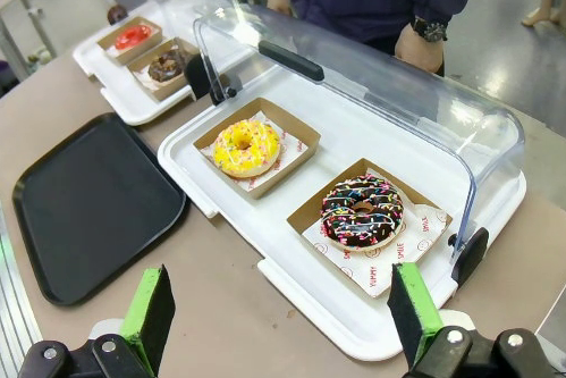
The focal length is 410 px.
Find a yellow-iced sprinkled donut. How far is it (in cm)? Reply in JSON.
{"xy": [246, 148], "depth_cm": 56.6}
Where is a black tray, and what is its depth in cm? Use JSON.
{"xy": [95, 201], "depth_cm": 58.0}
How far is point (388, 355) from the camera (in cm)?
34.6
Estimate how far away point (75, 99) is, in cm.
79.5
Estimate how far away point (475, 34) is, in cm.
222.5
